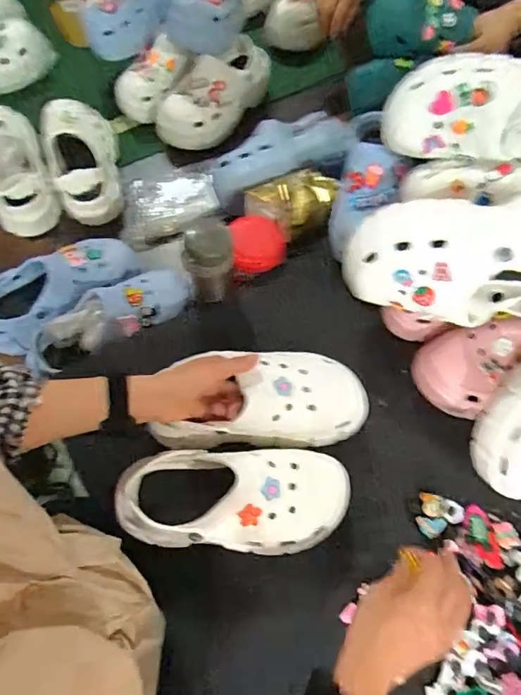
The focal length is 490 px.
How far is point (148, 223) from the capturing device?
83.1 centimetres

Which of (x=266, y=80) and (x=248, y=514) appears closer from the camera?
(x=248, y=514)

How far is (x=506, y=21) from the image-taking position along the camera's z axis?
0.78 metres

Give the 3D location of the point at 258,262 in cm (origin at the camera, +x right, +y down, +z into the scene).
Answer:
(-0.4, -12.3, 70.4)

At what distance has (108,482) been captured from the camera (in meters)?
0.63

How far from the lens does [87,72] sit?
98.1 centimetres

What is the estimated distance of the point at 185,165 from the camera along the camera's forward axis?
0.89 m

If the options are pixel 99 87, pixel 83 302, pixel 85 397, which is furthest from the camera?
pixel 99 87

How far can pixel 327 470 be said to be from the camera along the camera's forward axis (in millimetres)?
533

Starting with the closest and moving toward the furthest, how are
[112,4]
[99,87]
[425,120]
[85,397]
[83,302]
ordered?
[85,397]
[425,120]
[83,302]
[112,4]
[99,87]

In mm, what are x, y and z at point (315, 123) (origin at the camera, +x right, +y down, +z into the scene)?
(88, -362, 789)

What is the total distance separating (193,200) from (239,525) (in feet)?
1.82

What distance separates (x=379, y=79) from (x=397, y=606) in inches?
30.87

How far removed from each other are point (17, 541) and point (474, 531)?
0.47 meters

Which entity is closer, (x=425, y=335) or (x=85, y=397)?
(x=85, y=397)

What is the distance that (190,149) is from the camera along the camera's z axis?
2.925 feet

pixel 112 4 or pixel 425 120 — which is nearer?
pixel 425 120

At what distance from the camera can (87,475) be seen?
2.054 feet

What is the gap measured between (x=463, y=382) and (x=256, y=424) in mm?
256

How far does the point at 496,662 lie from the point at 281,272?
1.721ft

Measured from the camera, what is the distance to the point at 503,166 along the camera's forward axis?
55.3 cm

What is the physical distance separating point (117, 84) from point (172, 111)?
13.3 cm

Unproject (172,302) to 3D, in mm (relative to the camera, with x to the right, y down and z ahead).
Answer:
(-128, -66, 713)
